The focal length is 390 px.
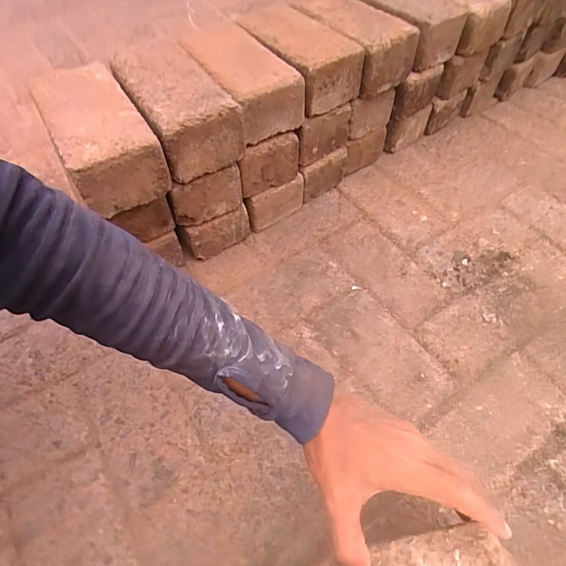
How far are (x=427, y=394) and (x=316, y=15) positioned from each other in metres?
0.58

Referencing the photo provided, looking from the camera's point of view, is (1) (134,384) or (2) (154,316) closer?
(2) (154,316)

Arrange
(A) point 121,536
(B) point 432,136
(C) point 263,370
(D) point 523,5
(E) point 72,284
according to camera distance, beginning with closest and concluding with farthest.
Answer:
(E) point 72,284
(C) point 263,370
(A) point 121,536
(D) point 523,5
(B) point 432,136

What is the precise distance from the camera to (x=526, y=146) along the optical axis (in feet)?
2.65

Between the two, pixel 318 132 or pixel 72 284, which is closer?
pixel 72 284

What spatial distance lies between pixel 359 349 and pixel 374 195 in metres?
0.32

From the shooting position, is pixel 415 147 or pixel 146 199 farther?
pixel 415 147

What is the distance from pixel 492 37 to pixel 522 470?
2.284 ft

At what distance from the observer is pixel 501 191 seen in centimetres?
72.7

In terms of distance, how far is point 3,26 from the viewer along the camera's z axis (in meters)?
1.16

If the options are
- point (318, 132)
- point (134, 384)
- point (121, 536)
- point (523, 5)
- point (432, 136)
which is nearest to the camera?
point (121, 536)

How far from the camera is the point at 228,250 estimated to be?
25.67 inches

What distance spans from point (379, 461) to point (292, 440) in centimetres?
22.1

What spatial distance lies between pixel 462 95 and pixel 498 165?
0.16 metres

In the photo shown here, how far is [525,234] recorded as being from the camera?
0.67m

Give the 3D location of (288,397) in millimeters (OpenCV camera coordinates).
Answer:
(4, 85, 289)

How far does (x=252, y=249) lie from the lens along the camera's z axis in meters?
0.66

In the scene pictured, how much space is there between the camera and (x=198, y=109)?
46.2cm

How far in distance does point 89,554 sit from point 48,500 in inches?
3.14

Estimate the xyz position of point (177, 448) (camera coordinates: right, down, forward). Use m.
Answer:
(-0.128, 0.200, 0.475)

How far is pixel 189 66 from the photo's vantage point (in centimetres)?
51.6

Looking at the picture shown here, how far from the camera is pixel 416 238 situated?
66.6 centimetres

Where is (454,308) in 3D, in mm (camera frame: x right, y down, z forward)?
(259, 38, 589)
